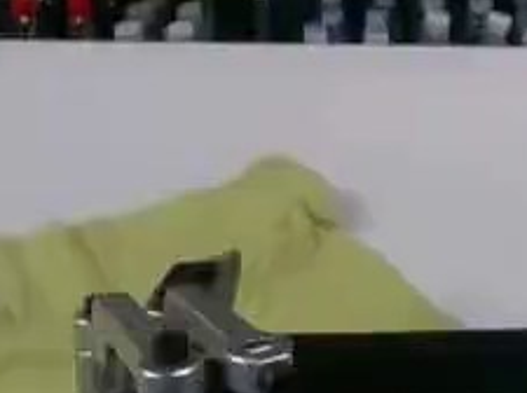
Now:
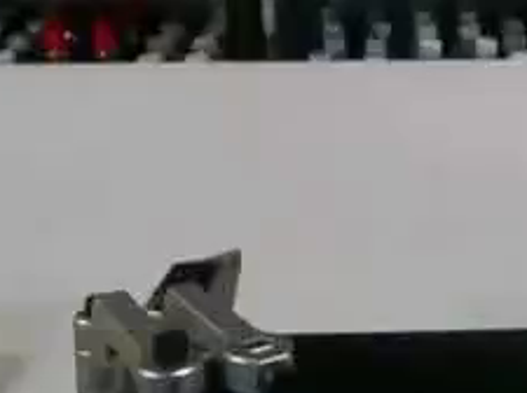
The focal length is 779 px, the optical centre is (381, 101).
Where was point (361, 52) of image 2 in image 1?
[361, 25]
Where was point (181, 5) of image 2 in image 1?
out of view
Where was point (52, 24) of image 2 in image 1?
out of view
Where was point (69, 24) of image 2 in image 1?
out of view
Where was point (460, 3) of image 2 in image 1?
out of view
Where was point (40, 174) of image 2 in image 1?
out of view
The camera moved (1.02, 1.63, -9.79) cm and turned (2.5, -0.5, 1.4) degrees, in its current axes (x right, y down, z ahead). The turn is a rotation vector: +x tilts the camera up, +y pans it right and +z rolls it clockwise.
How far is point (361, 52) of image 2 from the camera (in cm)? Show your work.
In image 1: (361, 25)
Lens distortion: small
Corrected for the turn = (361, 25) rotated by (-2.5, 0.5, -1.4) degrees = (366, 60)
Disparity in y = 60 - 52 = 8 px, too small to triangulate
Depth by eye ~ 124.4 cm
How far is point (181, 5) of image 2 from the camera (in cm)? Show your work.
In image 1: out of view, so can't triangulate
Depth by eye ~ 131.5 cm
